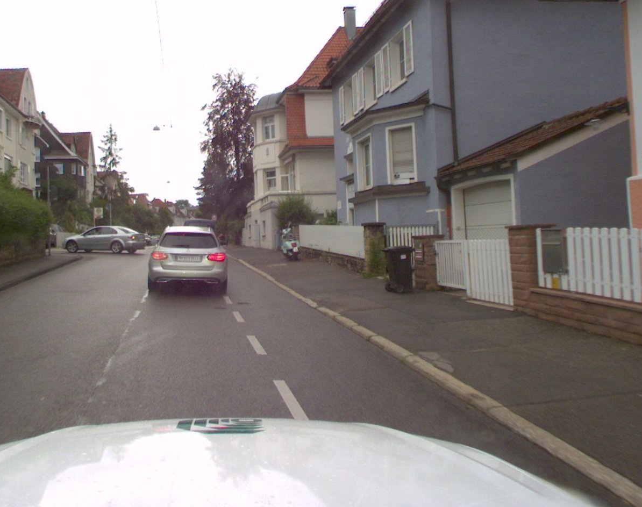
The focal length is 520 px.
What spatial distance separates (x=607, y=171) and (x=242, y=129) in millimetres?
33118

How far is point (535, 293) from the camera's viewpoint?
804cm

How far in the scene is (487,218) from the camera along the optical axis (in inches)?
539

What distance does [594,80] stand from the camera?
51.5 ft

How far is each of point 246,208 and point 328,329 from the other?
1317 inches

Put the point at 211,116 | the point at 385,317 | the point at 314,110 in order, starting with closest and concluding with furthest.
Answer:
the point at 385,317
the point at 314,110
the point at 211,116

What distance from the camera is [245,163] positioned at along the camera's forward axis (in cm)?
3896

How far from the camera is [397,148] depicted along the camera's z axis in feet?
52.1

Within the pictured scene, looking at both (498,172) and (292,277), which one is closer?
(498,172)

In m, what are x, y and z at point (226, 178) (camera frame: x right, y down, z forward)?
(-7.94, -6.06, 41.78)

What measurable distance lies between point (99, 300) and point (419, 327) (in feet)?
19.3

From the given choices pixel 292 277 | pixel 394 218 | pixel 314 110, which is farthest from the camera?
pixel 314 110

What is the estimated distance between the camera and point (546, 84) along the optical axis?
50.5ft

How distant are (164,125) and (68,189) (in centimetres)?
1593

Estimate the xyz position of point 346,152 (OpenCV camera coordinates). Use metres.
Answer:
(0.84, -4.12, 21.92)

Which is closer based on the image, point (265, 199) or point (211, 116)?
point (265, 199)

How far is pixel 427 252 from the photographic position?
11109mm

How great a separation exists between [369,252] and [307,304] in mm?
4415

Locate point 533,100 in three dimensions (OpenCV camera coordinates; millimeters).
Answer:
(5479, -4119, 15299)

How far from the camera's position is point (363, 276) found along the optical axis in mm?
13720

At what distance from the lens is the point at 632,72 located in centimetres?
884

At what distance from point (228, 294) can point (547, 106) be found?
10220 millimetres

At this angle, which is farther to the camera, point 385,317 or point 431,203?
point 431,203
